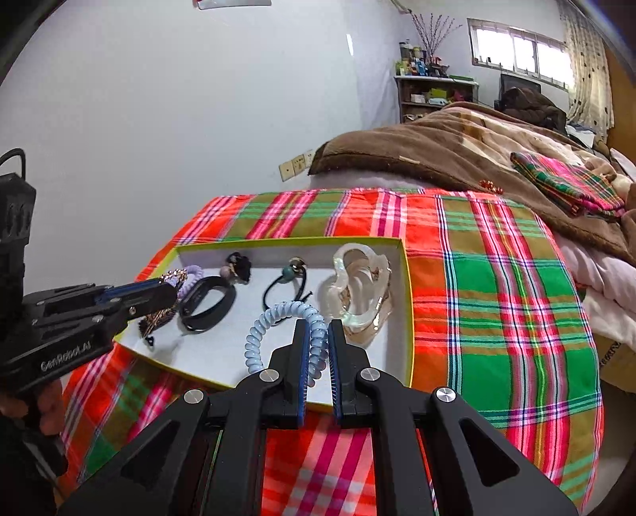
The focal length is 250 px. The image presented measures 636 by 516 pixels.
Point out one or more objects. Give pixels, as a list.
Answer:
- beaded clip (158, 313)
- light blue coil hair tie (254, 341)

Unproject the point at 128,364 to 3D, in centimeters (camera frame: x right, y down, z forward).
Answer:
(-20.7, 10.8, 19.3)

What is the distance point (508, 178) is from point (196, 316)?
0.62 meters

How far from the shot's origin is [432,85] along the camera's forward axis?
1.55 m

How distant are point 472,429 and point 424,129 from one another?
64.2cm

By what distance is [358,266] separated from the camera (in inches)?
7.92

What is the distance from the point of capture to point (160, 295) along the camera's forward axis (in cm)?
13.9

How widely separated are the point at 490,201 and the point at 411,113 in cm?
210.8

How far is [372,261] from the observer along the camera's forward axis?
0.20 meters

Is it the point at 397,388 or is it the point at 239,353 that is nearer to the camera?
the point at 397,388

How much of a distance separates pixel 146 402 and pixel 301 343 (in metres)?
0.19

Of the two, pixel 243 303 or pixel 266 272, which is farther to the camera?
pixel 266 272

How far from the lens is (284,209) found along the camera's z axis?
1.131 feet

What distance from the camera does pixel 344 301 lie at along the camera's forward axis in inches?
6.68

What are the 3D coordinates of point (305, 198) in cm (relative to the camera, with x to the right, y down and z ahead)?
(-1.6, -10.1, 35.8)

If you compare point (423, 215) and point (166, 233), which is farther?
point (166, 233)

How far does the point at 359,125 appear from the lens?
1.47 metres

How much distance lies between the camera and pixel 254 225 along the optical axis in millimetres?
332
